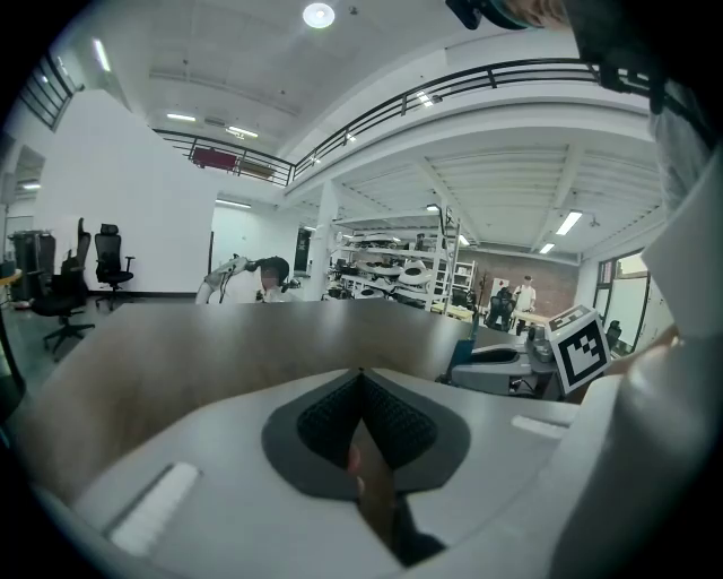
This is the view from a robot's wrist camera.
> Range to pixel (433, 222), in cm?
179.7cm
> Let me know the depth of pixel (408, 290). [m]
1.738m
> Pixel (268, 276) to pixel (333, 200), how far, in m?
2.173m
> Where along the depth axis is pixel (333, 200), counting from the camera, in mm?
2787mm
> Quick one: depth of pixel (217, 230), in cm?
395.5cm
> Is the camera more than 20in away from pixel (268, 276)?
Yes
